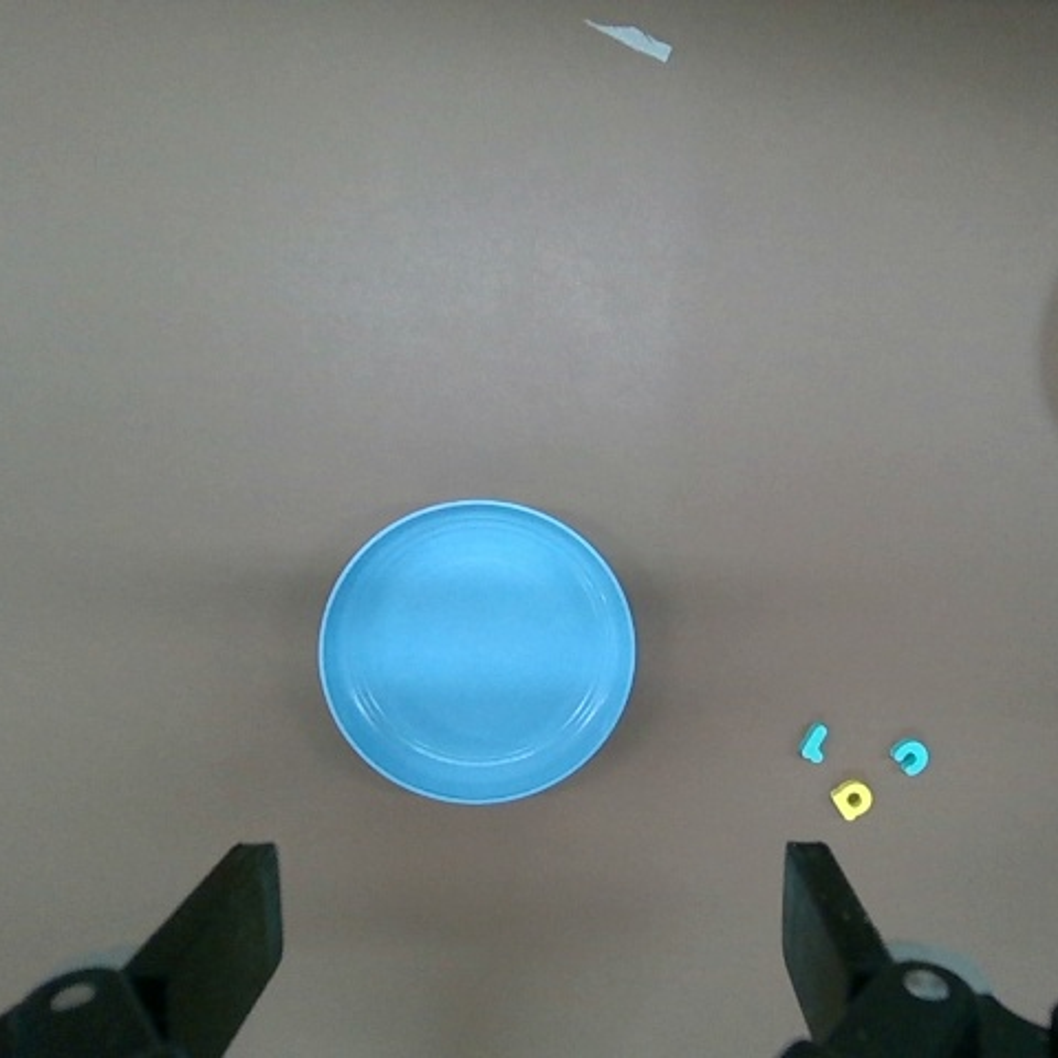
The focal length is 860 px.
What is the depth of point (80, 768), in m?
0.550
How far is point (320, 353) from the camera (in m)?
0.526
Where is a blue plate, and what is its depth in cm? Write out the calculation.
Pixel: (477, 651)
Edges: (320, 652), (633, 652)
Apparent size = 633 - 320 = 313 px
Actual size ≈ 19.7 cm
Depth = focal length · actual size / apparent size = 860 · 19.7 / 313 = 54.1 cm
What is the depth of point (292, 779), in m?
0.565
